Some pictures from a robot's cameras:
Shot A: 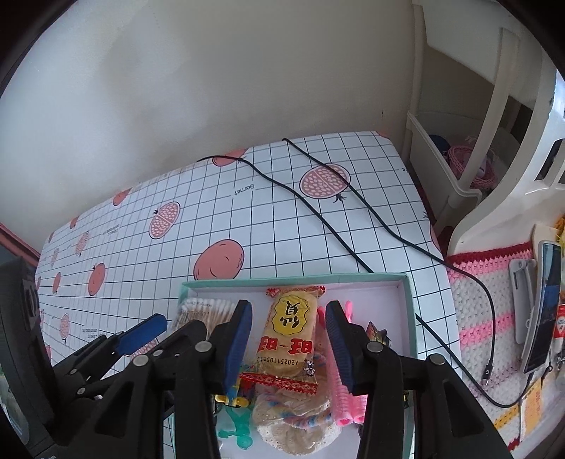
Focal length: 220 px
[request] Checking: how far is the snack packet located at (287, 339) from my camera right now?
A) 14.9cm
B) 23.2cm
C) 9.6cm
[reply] A
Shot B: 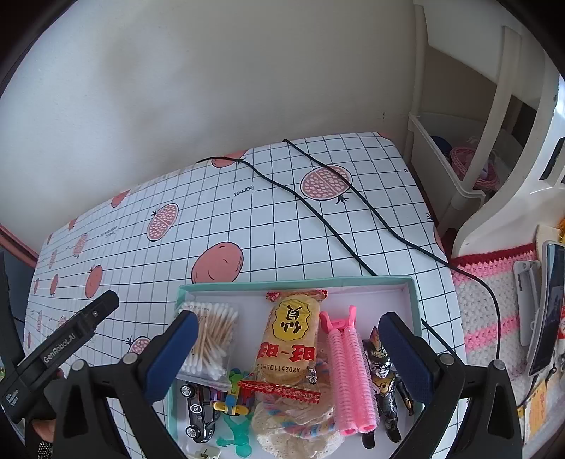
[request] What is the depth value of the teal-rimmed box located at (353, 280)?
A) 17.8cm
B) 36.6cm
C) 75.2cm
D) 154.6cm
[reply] A
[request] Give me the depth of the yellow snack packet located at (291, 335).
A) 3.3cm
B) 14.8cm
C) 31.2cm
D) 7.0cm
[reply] B
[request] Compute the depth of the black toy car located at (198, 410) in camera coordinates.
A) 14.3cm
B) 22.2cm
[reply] A
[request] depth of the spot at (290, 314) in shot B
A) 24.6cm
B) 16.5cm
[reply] B
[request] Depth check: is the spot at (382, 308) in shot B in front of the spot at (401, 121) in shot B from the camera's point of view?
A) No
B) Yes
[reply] B
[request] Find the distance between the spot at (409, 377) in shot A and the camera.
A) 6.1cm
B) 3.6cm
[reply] A
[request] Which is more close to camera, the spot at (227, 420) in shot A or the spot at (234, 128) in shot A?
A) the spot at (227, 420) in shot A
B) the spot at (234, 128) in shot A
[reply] A
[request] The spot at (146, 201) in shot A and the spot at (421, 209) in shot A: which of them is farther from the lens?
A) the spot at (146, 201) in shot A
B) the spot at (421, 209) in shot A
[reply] A
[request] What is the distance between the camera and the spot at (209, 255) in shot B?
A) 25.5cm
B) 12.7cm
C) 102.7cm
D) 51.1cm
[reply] A
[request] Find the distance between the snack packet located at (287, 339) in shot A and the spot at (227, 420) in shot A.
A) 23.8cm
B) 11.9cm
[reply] B
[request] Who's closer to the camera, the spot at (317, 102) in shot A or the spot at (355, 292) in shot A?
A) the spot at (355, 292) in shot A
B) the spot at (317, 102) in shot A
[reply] A
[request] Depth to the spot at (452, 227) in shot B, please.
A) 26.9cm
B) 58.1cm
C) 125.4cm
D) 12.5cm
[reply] A
